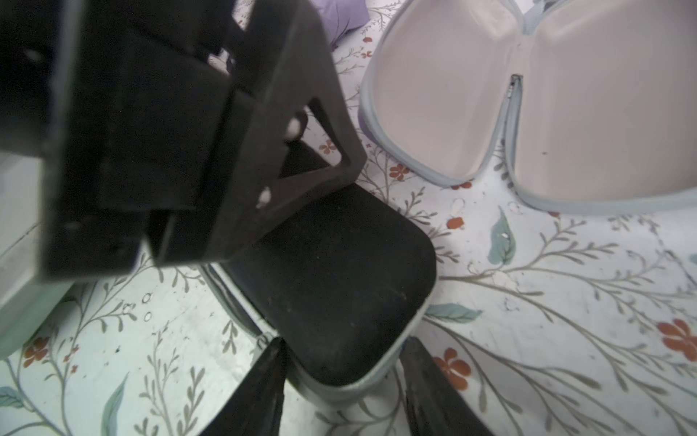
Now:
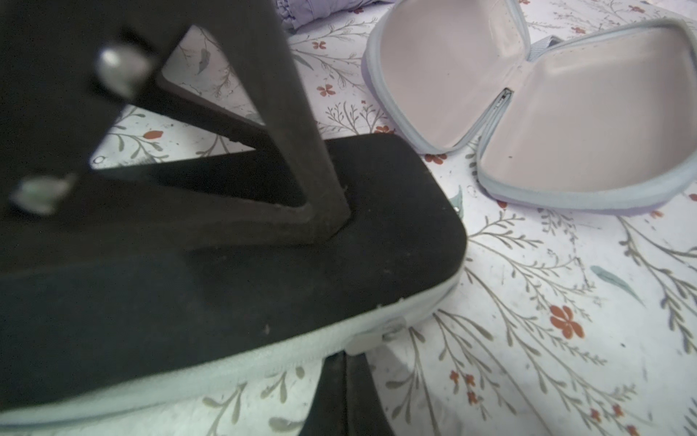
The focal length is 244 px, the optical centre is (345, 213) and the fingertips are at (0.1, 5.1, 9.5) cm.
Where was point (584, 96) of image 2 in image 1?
[603, 52]
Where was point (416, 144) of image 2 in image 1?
[435, 179]
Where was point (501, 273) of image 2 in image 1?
[582, 298]
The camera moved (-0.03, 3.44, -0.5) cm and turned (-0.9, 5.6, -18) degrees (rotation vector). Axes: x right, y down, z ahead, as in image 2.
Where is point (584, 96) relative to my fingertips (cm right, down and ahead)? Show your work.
In image 1: (603, 52)
Lens distortion: small
With the camera's turn undone = (603, 52) rotated by (0.9, -5.6, 18) degrees = (592, 139)
Disparity in y = 139 - 96 = 43 px
Pixels from centre = 139 - 213 = -74 px
Depth = (focal length * move down - pixels from centre * move ahead) / disparity = (244 * 3.44 - (-74) * (-0.5)) / 43 = (839.36 - 37) / 43 = 802.36 / 43 = 18.7 cm
Right of the camera ≈ 18.4 cm
Down from the camera ≈ -8.4 cm
Offset = (right, down, depth) - fingertips = (18.4, -8.4, 18.7) - (0.1, 5.1, 9.5) = (18.3, -13.5, 9.2) cm
Between the fingers? no
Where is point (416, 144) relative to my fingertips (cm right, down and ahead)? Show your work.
In image 1: (435, 179)
Lens distortion: small
With the camera's turn undone = (435, 179) rotated by (0.9, -5.6, 18) degrees = (416, 201)
Disparity in y = 201 - 144 = 57 px
Pixels from centre = 201 - 213 = -12 px
Depth = (focal length * move down - pixels from centre * move ahead) / disparity = (244 * 3.44 - (-12) * (-0.5)) / 57 = (839.36 - 6) / 57 = 833.36 / 57 = 14.6 cm
Right of the camera ≈ 4.3 cm
Down from the camera ≈ -3.9 cm
Offset = (right, down, depth) - fingertips = (4.3, -3.9, 14.6) - (0.1, 5.1, 9.5) = (4.2, -9.0, 5.1) cm
Between the fingers? no
